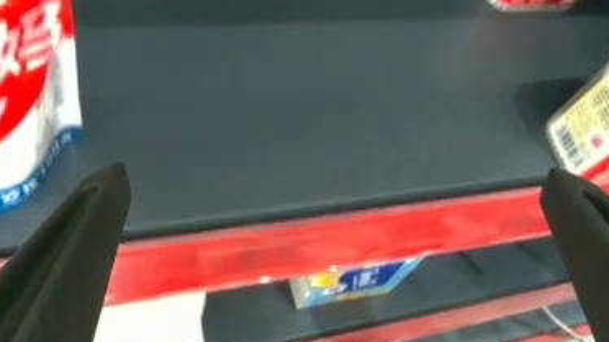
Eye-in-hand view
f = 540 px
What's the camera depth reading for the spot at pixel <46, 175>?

29.6 cm

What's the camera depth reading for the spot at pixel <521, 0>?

43.0 cm

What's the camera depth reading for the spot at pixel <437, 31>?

41.1 cm

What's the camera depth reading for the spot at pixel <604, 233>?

10.3 cm

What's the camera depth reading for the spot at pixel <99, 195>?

11.1 cm

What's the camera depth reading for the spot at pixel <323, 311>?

68.4 cm

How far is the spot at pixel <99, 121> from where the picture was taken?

32.0 cm

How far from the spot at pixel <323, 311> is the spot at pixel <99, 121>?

44.6 cm

